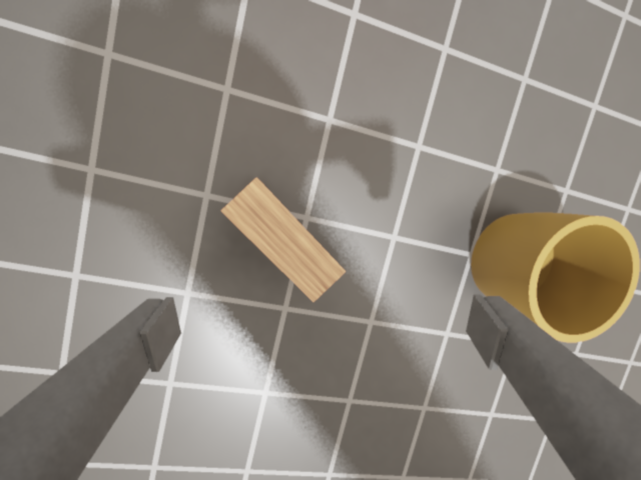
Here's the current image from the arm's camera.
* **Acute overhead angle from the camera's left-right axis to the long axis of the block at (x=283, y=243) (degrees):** 48
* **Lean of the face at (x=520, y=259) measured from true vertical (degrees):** 1
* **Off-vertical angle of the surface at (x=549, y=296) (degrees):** 6
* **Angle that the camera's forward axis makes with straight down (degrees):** 15
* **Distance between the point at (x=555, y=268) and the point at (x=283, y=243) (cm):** 17.0
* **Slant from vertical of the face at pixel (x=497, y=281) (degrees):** 4
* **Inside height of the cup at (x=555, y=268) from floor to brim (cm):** 4.3
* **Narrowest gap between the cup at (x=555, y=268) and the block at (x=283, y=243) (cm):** 8.1
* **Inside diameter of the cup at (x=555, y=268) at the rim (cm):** 5.6
